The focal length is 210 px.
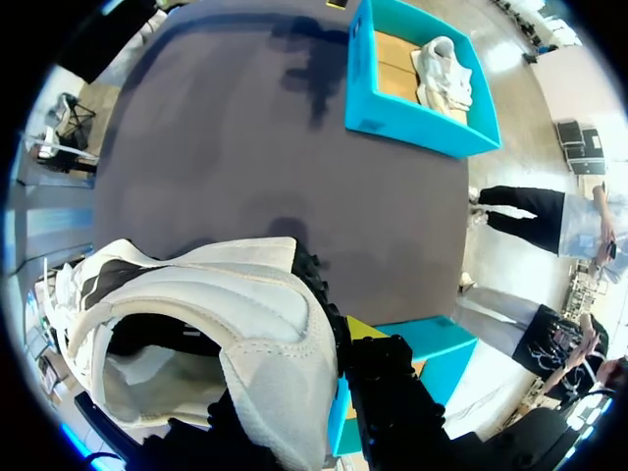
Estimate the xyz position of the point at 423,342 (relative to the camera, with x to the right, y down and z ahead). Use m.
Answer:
(0.187, 0.199, 0.338)

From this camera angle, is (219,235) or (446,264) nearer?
(219,235)

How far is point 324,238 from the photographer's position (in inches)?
14.84

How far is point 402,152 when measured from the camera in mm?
383

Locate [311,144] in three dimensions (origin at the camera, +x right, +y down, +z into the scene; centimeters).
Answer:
(-3.0, -17.8, 35.1)

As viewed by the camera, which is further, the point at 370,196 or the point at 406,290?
the point at 406,290

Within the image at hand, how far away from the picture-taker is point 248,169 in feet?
1.10

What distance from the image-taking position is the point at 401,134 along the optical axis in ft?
1.13

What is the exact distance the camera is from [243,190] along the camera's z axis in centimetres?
34.0

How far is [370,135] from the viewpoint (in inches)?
14.48

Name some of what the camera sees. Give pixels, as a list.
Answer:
- shoe (246,315)

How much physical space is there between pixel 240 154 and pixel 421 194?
0.37m

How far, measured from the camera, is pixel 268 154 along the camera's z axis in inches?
13.35

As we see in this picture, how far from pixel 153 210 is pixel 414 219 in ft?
1.79

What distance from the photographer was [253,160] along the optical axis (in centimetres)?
33.6

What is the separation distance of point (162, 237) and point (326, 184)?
345 mm

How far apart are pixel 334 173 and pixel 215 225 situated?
23.8 cm
